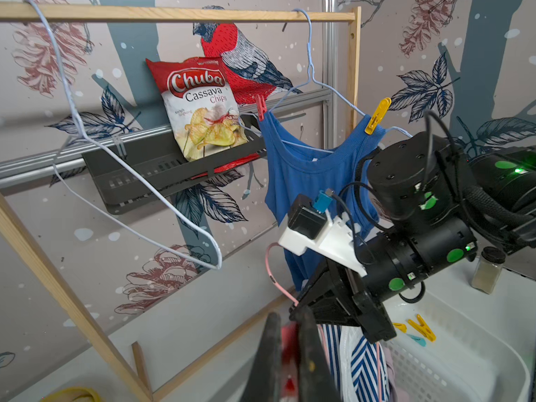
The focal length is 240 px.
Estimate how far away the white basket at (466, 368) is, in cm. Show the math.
Real span ≈ 22.3 cm
Opposite edges: (387, 346), (509, 346)
Span in the image = 509 − 387 = 122 px
Distance = focal length × real span / span in the image = 240 × 22.3 / 122 = 43.9 cm
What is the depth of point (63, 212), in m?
0.504
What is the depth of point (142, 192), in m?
0.435
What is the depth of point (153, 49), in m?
0.537
